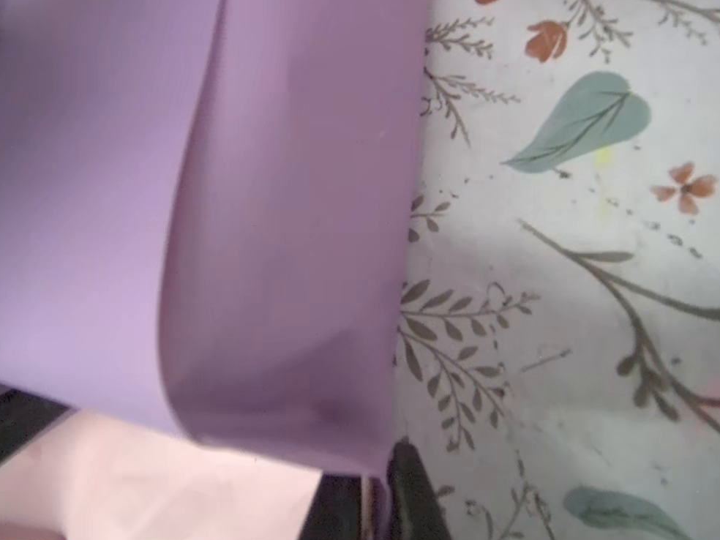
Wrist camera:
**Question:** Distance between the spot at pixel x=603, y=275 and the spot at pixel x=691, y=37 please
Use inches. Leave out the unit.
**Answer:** 2.2

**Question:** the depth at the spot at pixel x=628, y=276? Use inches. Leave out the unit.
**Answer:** 4.3

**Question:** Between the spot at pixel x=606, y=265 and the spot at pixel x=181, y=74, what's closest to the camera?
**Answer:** spot at pixel x=181, y=74

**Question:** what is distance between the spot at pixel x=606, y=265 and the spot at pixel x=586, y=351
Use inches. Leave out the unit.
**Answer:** 0.7

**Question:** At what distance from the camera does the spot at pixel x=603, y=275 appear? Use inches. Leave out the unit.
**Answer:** 4.4

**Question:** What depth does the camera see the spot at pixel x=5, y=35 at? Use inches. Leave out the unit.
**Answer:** 4.2

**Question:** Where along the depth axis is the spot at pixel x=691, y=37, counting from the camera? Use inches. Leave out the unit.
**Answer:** 4.2

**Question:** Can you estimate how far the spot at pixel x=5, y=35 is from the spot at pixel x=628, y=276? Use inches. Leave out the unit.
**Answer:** 5.8

